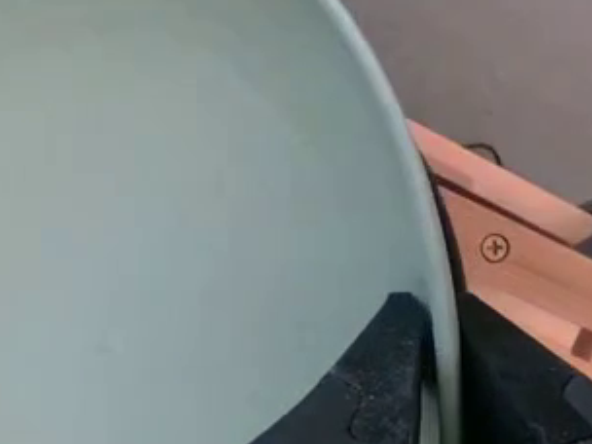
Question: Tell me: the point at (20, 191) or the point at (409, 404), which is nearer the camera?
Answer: the point at (409, 404)

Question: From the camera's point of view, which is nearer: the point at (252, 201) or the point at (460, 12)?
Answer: Pretty sure it's the point at (252, 201).

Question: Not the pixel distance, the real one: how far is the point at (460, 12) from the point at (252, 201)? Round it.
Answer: About 113 centimetres.

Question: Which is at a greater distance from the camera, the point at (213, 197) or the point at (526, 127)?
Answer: The point at (526, 127) is farther.

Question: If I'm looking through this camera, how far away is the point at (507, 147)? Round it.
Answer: 115 centimetres or so.

